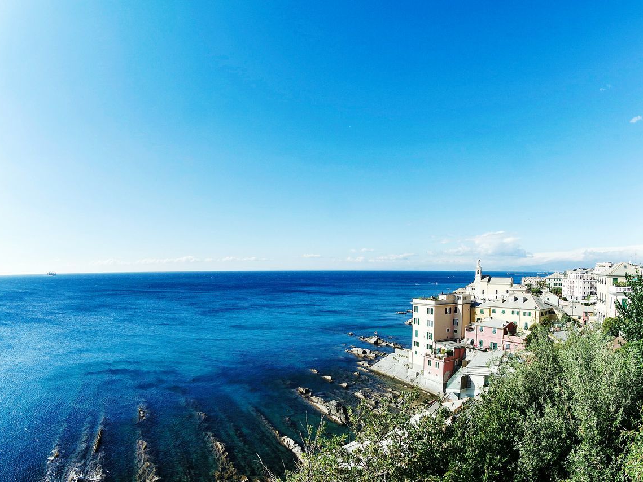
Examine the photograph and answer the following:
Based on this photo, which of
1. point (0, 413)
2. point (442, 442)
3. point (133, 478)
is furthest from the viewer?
point (0, 413)

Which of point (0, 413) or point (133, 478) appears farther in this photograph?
point (0, 413)

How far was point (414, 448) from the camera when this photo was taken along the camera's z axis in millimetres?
15871

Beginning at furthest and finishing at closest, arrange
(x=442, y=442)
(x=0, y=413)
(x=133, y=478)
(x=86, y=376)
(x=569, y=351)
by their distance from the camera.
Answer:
(x=86, y=376), (x=0, y=413), (x=133, y=478), (x=569, y=351), (x=442, y=442)

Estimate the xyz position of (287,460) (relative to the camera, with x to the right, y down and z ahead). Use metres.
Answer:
(-2.91, 19.27, 28.59)

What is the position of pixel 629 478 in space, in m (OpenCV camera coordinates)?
(13.57, 10.49, 13.58)

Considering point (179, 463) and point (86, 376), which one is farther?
point (86, 376)

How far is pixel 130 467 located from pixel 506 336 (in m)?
45.1

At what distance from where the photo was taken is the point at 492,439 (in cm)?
1599

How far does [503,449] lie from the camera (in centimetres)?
1631

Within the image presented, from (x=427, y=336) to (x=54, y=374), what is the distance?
5648 centimetres

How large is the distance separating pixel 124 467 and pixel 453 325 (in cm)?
4353

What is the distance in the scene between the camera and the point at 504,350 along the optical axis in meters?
42.3

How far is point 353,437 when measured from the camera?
31552mm

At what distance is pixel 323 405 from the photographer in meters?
38.4

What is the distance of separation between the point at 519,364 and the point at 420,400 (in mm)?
19265

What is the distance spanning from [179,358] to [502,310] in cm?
5659

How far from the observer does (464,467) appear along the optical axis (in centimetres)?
1437

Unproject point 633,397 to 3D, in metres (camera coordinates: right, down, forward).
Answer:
(16.65, 8.36, 16.43)

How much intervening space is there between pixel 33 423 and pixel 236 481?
2563 cm

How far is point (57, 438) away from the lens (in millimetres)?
32522

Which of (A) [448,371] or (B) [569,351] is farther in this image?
(A) [448,371]

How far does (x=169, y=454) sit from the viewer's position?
97.9 ft
